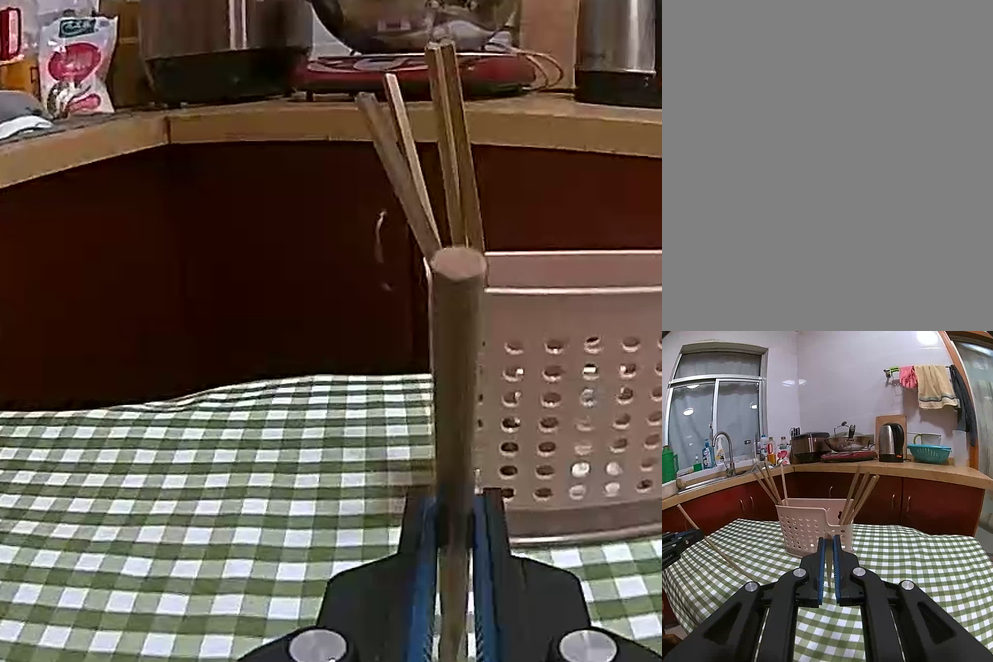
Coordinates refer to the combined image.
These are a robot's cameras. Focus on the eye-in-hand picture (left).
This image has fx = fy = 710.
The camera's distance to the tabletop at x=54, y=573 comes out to 35.6 cm.
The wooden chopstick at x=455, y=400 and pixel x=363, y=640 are 3.7 cm apart.
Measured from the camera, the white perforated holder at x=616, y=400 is 32.2 cm away.
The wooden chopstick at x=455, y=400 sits 10.1 cm from the camera.
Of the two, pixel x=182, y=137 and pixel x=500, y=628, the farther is pixel x=182, y=137.
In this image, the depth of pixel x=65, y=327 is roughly 81.2 cm.
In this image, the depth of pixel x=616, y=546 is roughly 34.6 cm.
